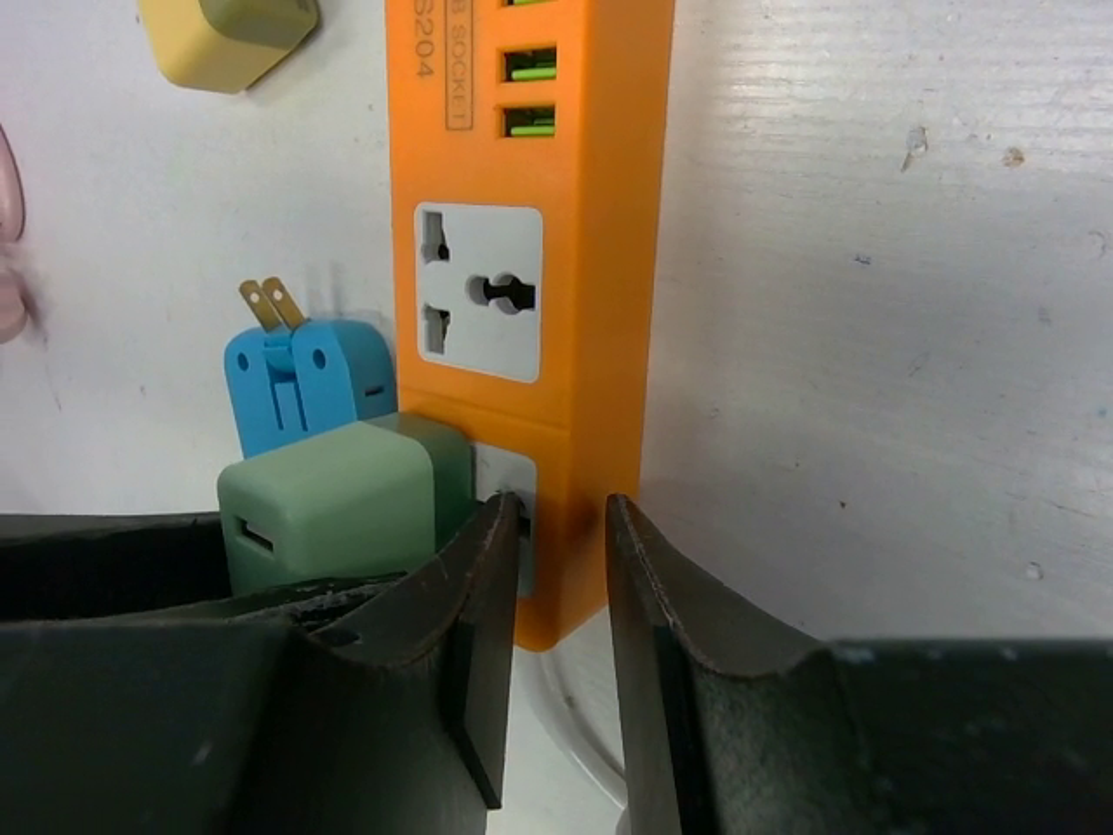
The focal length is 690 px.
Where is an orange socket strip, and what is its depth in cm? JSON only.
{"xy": [527, 103], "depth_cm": 12.1}
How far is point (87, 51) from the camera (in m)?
0.252
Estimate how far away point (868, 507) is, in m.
0.136
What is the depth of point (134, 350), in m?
0.290
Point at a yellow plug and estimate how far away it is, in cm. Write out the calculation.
Pixel: (214, 44)
Edges: (152, 46), (296, 46)
Apparent size = 296 - 152 = 144 px
True size: about 4.0 cm
Depth = focal length * true size / apparent size = 690 * 4.0 / 144 = 19.2 cm
